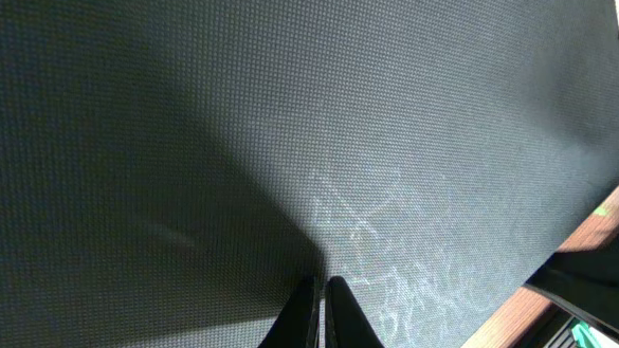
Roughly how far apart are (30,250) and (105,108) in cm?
2.9

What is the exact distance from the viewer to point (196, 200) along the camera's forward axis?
0.075 metres

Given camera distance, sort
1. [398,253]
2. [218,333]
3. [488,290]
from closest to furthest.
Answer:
[218,333], [398,253], [488,290]

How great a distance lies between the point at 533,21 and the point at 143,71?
10.7cm

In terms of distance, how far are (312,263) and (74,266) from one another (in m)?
0.053

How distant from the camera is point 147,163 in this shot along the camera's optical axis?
6.9cm

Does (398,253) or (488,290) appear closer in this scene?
(398,253)

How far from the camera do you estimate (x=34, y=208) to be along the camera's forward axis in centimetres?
6.2

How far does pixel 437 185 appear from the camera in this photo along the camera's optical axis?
10.5 centimetres

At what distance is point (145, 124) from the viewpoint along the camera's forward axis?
6.6 cm

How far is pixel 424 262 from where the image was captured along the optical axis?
0.369 ft

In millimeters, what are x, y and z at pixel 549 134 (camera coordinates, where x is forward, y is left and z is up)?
(120, -87, 14)

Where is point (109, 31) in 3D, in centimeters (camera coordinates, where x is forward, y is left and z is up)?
(5.9, 3.4, 2.5)

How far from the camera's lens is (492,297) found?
134 mm

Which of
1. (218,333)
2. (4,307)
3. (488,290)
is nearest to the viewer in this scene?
(4,307)

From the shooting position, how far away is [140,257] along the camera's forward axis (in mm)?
73

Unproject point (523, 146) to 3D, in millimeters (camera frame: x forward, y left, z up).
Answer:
(116, -74, 10)

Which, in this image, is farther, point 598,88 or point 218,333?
point 598,88

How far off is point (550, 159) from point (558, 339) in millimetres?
341

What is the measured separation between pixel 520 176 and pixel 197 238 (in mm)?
109

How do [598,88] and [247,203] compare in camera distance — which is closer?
[247,203]

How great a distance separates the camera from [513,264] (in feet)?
0.437
